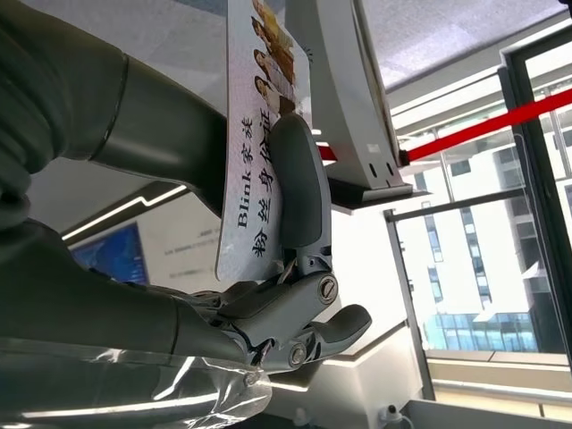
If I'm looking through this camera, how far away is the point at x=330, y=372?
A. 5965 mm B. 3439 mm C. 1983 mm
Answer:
B
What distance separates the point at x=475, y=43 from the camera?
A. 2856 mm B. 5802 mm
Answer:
A
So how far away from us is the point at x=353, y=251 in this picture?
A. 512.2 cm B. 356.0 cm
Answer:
B
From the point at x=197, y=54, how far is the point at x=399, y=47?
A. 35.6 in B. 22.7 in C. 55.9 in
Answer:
C
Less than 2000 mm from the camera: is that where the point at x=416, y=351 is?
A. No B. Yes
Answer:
A
